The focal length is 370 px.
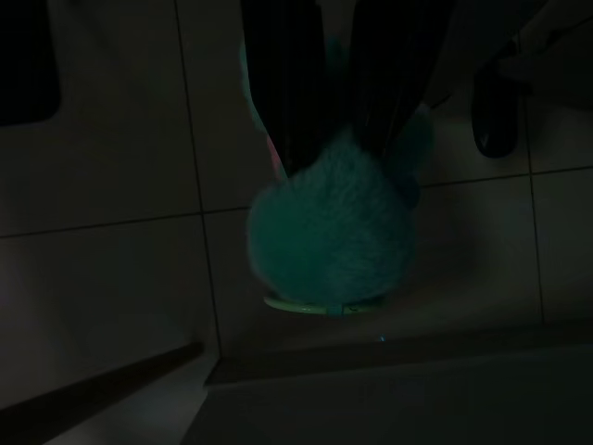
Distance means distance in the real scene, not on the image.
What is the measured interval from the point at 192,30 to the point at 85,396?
573 mm

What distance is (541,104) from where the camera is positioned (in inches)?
25.45

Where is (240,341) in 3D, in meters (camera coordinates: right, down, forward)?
(-0.104, 0.206, 0.685)

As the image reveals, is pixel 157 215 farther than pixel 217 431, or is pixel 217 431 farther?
pixel 157 215

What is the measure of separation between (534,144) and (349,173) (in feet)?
2.336

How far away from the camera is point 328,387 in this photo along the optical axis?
0.553 metres

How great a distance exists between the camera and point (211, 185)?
65.8 cm

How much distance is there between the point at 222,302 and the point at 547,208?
61.2 cm

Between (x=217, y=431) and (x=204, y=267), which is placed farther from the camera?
(x=204, y=267)

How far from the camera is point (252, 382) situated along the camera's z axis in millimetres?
606

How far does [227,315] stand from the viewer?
2.235 ft

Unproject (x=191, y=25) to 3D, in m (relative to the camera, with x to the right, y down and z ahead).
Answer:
(-0.180, -0.351, 0.624)

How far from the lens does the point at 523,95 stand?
64.5 centimetres

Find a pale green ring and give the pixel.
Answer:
(314, 308)

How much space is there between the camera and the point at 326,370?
61.2 cm

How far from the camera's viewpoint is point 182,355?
631mm

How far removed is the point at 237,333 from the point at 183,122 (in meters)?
0.392
